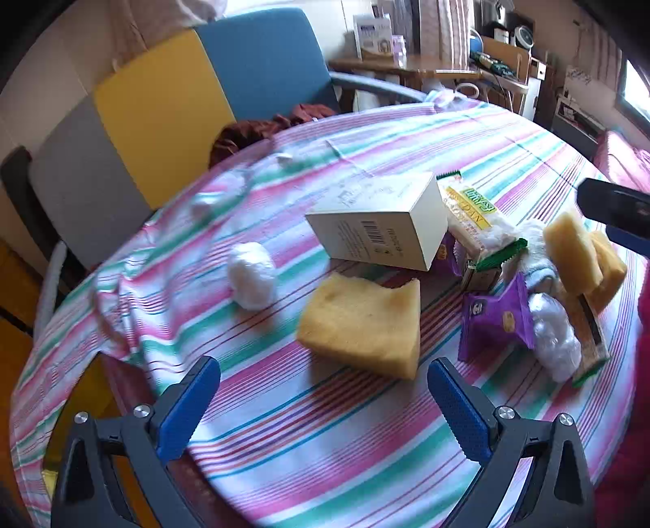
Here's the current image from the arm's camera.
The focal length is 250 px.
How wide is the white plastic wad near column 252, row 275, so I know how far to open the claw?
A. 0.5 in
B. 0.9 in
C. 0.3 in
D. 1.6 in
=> D.
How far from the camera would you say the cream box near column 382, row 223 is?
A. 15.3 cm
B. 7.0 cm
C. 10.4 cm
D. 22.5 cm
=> A.
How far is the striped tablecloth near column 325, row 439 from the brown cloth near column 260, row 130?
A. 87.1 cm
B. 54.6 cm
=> B.
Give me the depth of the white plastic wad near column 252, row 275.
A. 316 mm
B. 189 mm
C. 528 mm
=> B.
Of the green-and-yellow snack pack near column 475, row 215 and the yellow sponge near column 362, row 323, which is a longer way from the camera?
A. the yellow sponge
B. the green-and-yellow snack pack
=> B.
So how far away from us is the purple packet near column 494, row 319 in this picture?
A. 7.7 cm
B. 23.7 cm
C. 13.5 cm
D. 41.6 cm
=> C.
